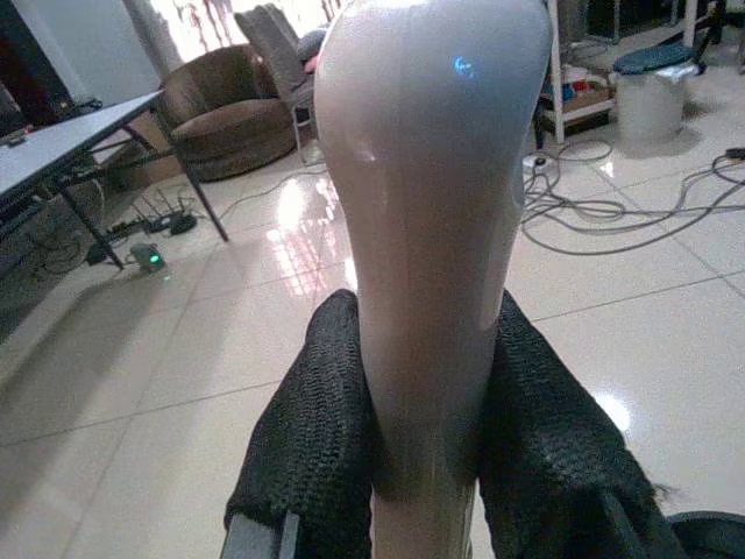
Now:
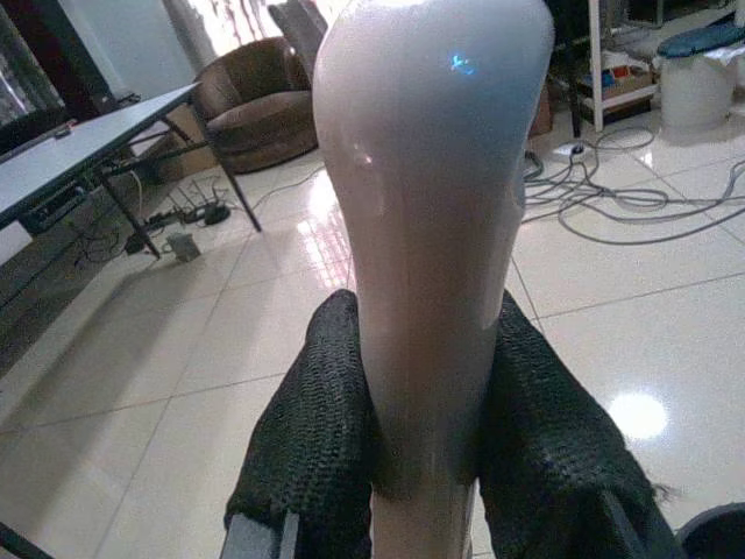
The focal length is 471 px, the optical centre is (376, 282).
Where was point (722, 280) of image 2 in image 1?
[675, 288]
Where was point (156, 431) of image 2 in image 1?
[119, 449]
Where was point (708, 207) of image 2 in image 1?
[661, 219]
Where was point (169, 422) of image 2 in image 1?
[132, 439]
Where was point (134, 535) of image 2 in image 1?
out of view
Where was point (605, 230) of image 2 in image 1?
[566, 240]
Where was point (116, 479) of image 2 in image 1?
[76, 501]
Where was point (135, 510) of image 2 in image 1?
[96, 533]
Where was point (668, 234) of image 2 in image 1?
[625, 244]
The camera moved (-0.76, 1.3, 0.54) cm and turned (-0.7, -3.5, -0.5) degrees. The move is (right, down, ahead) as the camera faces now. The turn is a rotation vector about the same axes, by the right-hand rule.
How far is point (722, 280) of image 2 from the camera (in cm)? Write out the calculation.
Match in image 1: (675, 288)
Lens distortion: small
Without the rotation = (675, 288) rotated by (0.7, 3.5, 0.5) degrees = (717, 285)
Disparity in x = 717 - 722 = -5 px, too small to triangulate
Depth ~ 93.9 cm
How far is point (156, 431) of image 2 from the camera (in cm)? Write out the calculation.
Match in image 1: (119, 449)
Lens distortion: small
Without the rotation = (119, 449) rotated by (0.7, 3.5, 0.5) degrees = (155, 436)
Disparity in y = 436 - 431 = 5 px, too small to triangulate
Depth ~ 110.2 cm
